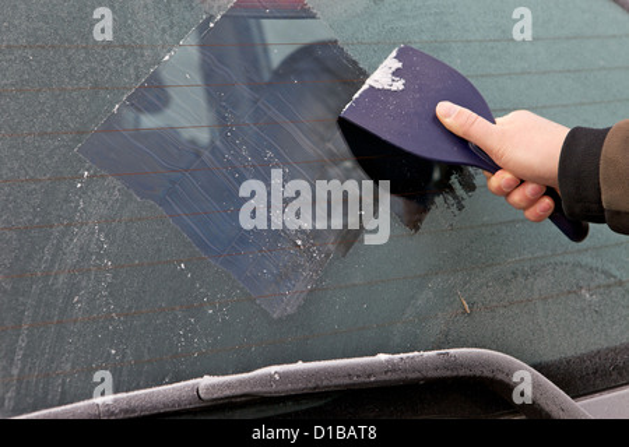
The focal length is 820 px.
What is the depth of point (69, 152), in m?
0.65
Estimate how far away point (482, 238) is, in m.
0.74
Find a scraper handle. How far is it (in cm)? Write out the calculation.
Pixel: (557, 215)
Edge pixels: (470, 144), (586, 236)
Span in the image = sqrt((586 - 470)**2 + (236 - 144)**2) = 148 px
Real span ~ 13.5 cm
Depth = focal length * real span / span in the image = 820 * 13.5 / 148 = 74.8 cm
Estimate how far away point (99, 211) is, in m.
0.65
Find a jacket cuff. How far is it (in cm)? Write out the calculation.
Pixel: (582, 175)
Edge pixels: (582, 220), (583, 127)
Span in the image = sqrt((583 - 582)**2 + (220 - 127)**2) = 93 px
Real span ~ 7.9 cm
Depth = focal length * real span / span in the image = 820 * 7.9 / 93 = 69.7 cm
